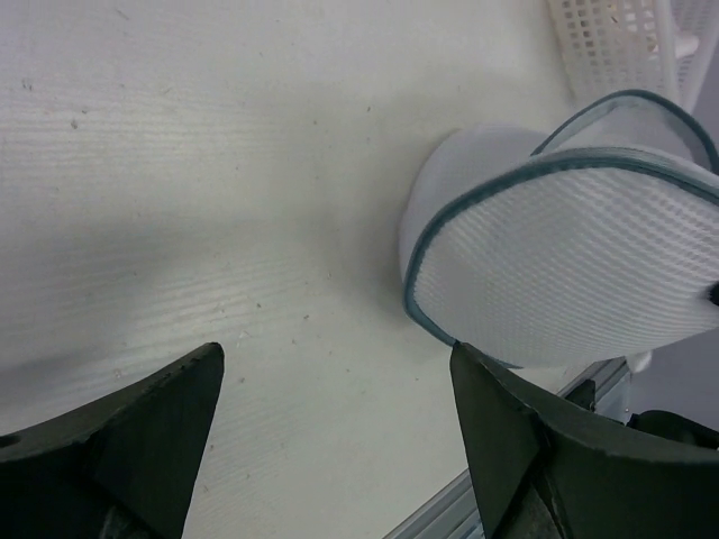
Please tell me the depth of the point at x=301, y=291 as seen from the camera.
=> 25.0cm
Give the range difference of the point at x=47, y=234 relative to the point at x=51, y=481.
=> 10.3cm
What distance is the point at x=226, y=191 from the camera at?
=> 21.2cm
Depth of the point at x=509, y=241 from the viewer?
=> 20.1cm
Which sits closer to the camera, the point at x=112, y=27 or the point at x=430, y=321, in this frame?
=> The point at x=112, y=27
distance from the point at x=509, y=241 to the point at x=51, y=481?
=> 18.3cm
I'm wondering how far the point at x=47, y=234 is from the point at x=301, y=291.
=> 12.3cm
